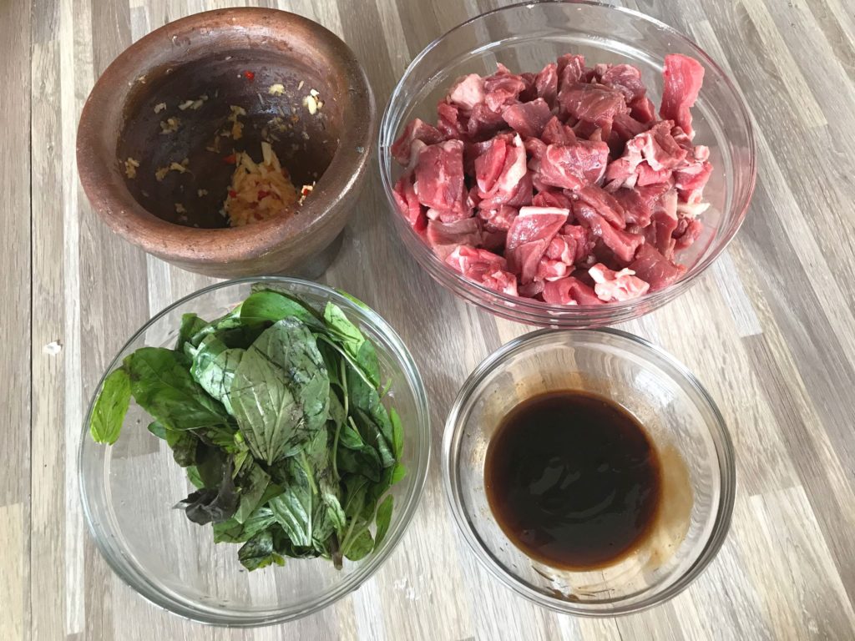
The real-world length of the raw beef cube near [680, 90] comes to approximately 1.7 inches.
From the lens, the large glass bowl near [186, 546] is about 17.4 inches away.
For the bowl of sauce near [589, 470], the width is 5.7 inches.
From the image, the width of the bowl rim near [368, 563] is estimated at 6.8 inches.
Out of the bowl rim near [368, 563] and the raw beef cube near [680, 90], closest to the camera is the bowl rim.
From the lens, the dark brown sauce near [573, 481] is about 17.9 inches away.
